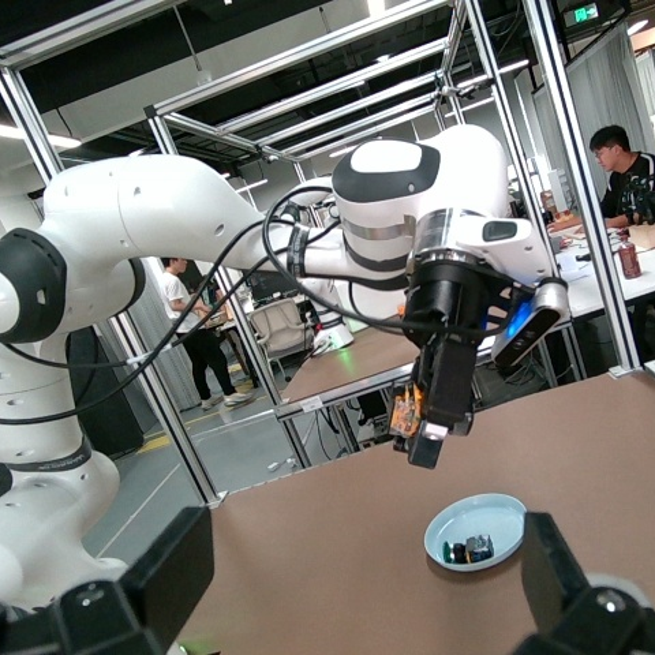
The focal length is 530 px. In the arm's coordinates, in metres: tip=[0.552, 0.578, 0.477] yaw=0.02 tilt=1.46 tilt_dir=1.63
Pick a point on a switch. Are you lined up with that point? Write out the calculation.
Switch: pixel (407, 410)
Where the gripper would land if lowered vertically: below the image
Error right in the image ≈ -0.013 m
Error up in the image ≈ 0.287 m
Image right, in the arm's axes = (cos(yaw), sin(yaw)) = (cos(0.02), sin(0.02)) = (1.000, 0.020)
Image up, in the arm's axes = (-sin(yaw), cos(yaw)) = (-0.020, 1.000)
Move = error right * image right + error up * image up = -0.013 * (1.000, 0.020) + 0.287 * (-0.020, 1.000) = (-0.019, 0.287) m
Goal = tip + move = (0.552, 0.578) + (-0.019, 0.287) = (0.533, 0.865) m
Length of the move = sqrt((-0.019)^2 + 0.287^2) = 0.288 m
Lined up (within 0.02 m)? 0.288 >= 0.02, so no
